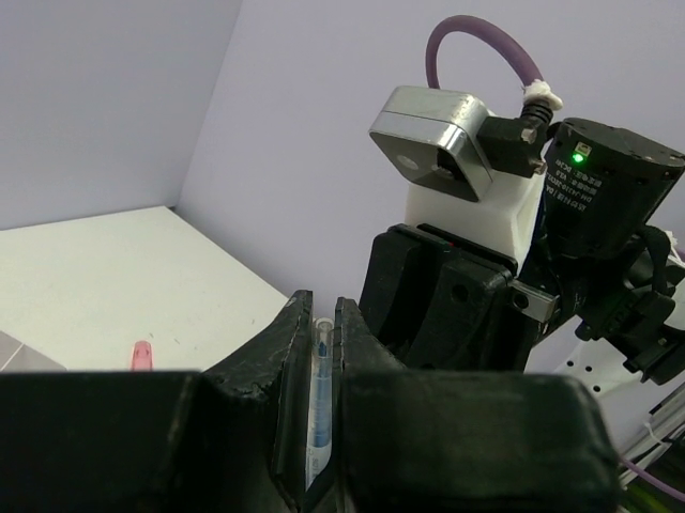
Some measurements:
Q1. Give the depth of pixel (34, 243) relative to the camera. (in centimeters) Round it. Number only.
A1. 64

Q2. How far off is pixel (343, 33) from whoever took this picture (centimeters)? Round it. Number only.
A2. 72

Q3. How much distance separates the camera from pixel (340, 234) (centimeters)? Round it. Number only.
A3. 81

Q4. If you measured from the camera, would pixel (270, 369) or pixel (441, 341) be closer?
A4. pixel (270, 369)

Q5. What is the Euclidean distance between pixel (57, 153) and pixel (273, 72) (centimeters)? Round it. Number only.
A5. 39

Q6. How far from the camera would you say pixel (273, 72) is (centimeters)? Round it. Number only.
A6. 79

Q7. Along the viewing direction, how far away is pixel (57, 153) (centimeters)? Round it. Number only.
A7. 65

